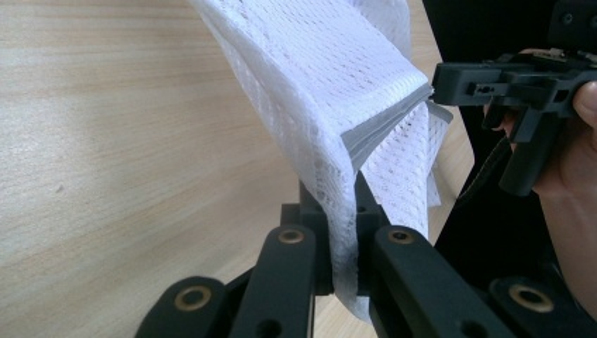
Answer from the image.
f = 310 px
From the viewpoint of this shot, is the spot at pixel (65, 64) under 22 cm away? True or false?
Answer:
True
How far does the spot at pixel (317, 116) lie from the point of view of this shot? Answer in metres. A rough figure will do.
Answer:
Roughly 0.09 m from the viewpoint.
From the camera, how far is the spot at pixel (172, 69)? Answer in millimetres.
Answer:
Depth: 133 mm.
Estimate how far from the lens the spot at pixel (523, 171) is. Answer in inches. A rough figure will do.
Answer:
Roughly 10 in.
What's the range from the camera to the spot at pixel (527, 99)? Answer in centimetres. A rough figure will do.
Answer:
19 cm.
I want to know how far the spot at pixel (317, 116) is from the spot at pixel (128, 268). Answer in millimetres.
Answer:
It comes to 83 mm.
